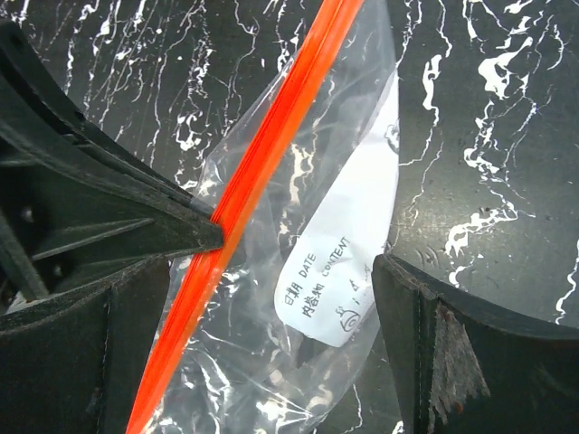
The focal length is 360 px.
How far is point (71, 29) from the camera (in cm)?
45.0
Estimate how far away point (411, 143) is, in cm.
32.2
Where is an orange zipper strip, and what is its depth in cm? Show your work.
Location: (230, 210)
Endpoints: (219, 203), (249, 219)
Size in the image = √((249 - 219)² + (219 - 203)²) = 34 px
Physical size ≈ 1.6 cm
Depth = focal length · physical size / size in the image = 360 · 1.6 / 34 = 16.9 cm
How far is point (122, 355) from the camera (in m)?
0.105
